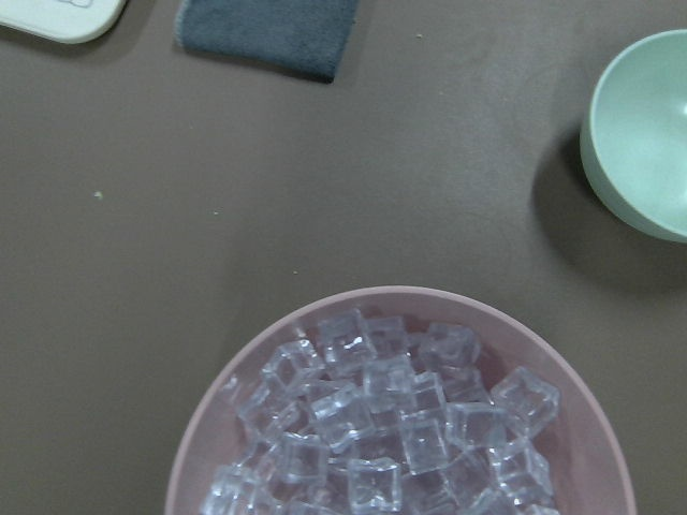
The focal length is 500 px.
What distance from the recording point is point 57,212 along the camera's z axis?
0.343 meters

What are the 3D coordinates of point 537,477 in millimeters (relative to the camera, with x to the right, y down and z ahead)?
(93, 107, 239)

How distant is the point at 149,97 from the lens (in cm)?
36.1

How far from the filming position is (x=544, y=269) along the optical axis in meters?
0.328

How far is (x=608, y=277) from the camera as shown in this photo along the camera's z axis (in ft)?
1.070

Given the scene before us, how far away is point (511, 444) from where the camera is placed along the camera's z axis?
246mm

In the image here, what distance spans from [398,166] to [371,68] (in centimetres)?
7.9

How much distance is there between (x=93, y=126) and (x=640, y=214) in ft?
1.186

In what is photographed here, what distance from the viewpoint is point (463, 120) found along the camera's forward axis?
35.3 centimetres

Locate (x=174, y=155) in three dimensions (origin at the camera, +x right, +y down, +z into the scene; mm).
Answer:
(-120, -71, 351)

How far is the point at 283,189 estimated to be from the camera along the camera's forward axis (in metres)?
0.344

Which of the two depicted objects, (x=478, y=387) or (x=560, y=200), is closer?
(x=478, y=387)

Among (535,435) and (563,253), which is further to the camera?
(563,253)

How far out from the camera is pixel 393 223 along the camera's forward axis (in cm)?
33.7

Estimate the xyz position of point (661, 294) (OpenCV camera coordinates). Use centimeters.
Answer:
(20.7, 2.5, 32.3)

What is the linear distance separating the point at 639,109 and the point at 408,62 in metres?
0.160

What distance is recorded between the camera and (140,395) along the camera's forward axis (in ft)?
1.036

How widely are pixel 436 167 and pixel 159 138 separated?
0.197 metres

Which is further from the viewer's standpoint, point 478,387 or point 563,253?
point 563,253

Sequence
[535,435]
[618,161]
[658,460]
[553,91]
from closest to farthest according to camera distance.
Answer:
[535,435] < [658,460] < [618,161] < [553,91]

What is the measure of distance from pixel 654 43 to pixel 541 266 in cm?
15.3

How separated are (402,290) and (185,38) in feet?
0.843

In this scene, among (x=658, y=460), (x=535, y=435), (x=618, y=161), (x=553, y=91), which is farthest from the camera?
(x=553, y=91)
